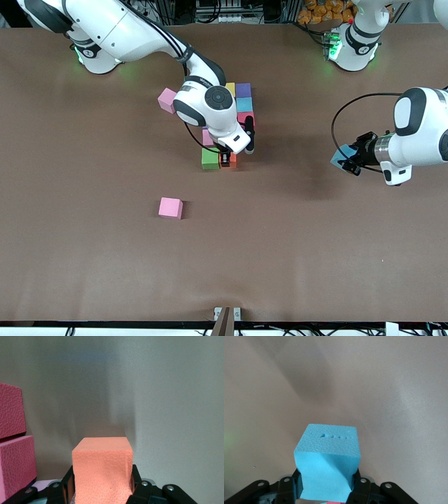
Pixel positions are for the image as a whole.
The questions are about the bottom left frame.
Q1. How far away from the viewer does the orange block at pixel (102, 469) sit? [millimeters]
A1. Around 127 millimeters.

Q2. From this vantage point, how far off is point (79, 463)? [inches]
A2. Around 5.0 inches.

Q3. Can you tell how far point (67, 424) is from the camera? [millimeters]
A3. Around 190 millimeters.

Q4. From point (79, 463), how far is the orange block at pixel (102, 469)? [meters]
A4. Around 0.022 meters.

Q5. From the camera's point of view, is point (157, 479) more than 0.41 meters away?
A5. No.

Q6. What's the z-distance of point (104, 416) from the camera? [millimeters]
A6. Around 191 millimeters.

